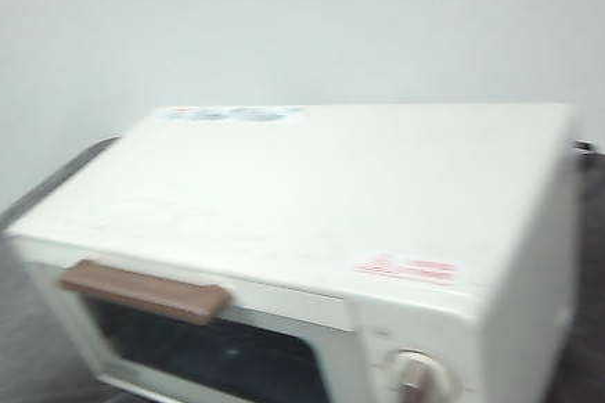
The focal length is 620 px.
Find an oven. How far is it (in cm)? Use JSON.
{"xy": [316, 301], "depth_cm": 33.8}
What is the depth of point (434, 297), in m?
0.297
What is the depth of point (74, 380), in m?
0.644
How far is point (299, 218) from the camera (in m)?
0.382
